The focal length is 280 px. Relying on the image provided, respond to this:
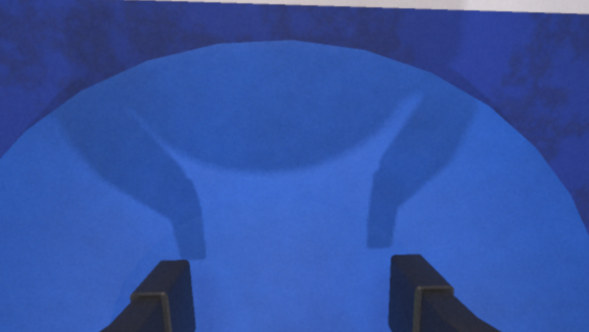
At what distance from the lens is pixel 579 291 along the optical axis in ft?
0.367

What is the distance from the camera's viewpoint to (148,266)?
0.370 feet

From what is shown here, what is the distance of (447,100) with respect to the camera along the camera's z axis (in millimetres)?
94

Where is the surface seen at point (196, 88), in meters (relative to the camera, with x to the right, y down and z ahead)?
(-0.032, -0.025, 0.089)

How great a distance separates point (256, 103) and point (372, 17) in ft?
0.180

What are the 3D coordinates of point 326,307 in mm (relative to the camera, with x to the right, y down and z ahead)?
(14, 62, 122)

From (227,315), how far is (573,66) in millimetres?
172

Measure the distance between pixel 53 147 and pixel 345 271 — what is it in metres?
0.117

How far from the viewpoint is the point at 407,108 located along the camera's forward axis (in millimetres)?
95

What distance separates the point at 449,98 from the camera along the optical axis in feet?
0.307

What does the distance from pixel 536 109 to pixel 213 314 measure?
15.8 cm

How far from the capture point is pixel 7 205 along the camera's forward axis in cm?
9.1

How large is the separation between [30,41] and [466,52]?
0.532ft

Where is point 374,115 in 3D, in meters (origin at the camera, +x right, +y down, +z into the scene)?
(0.027, -0.017, 0.097)

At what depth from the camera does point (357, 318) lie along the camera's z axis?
12.4 centimetres

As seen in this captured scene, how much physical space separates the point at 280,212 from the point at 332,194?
0.072 ft

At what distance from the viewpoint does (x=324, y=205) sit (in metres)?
0.113

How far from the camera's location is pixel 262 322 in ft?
0.397
